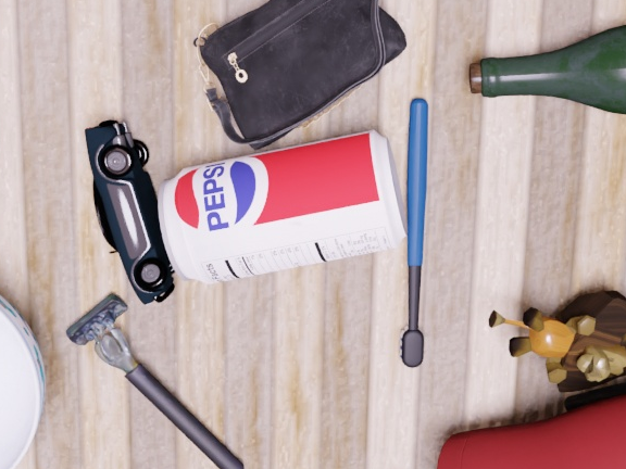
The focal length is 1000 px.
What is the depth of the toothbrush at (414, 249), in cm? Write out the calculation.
Edges: (417, 97), (411, 368)
Physical size across the view ≈ 16.7 cm
Apparent size = sqrt((417 - 411)^2 + (368 - 97)^2) = 271 px
Depth = focal length * physical size / apparent size = 1000 * 16.7 / 271 = 61.6 cm
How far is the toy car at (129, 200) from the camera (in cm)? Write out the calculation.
Edges: (110, 120), (146, 303)
Physical size across the view ≈ 11.2 cm
Apparent size = sqrt((146 - 110)^2 + (303 - 120)^2) = 187 px
Depth = focal length * physical size / apparent size = 1000 * 11.2 / 187 = 59.9 cm
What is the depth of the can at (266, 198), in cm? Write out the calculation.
Edges: (161, 236), (399, 190)
Physical size across the view ≈ 14.2 cm
Apparent size = sqrt((399 - 161)^2 + (236 - 190)^2) = 242 px
Depth = focal length * physical size / apparent size = 1000 * 14.2 / 242 = 58.7 cm
